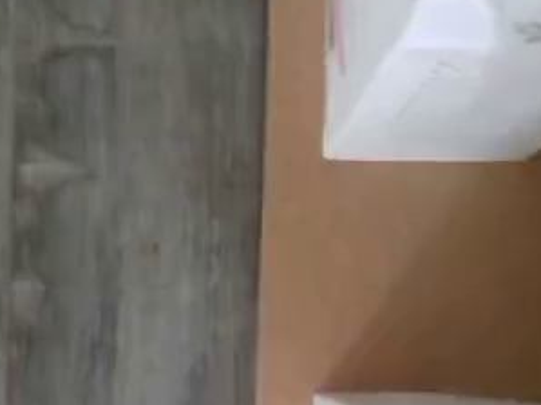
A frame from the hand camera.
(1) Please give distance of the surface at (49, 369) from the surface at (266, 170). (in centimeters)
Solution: 12.2 centimeters
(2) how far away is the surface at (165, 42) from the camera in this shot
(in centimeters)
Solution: 42.5 centimeters
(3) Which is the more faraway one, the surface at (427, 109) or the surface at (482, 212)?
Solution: the surface at (482, 212)
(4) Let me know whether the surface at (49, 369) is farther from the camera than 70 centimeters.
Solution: no
